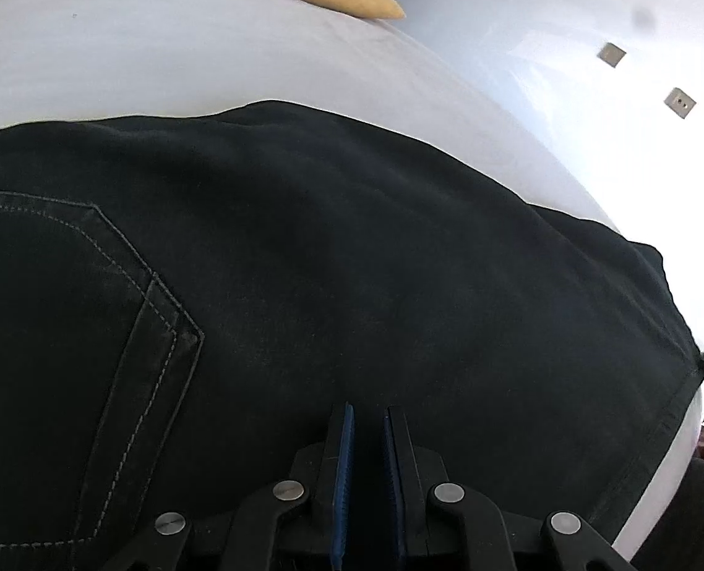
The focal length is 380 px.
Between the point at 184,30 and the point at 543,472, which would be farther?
the point at 184,30

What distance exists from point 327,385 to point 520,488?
0.092m

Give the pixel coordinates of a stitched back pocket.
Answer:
(22, 355)

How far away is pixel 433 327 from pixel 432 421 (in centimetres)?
3.9

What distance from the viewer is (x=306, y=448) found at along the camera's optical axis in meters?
0.093

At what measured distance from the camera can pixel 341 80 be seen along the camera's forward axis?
324 mm

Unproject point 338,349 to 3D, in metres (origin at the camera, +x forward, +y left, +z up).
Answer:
(0.135, 0.005, -0.023)

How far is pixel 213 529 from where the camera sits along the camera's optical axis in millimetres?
63

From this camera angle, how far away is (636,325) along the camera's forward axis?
21.5 cm

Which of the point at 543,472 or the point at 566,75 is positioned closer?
the point at 543,472

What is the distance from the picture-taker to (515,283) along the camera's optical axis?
0.191 m

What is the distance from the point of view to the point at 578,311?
7.80 inches

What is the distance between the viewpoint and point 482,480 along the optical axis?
0.419 ft

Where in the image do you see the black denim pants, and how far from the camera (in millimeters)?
(312,267), 148 millimeters

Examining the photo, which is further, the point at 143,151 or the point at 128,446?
the point at 143,151

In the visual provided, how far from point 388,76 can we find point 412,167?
9.61 inches

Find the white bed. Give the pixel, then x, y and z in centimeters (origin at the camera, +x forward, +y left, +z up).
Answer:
(126,58), at (21.9, 17.5, 18.3)

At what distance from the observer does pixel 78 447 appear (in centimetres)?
8.2

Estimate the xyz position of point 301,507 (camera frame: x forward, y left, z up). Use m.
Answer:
(0.069, 0.011, -0.046)

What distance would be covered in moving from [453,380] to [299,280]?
73 mm
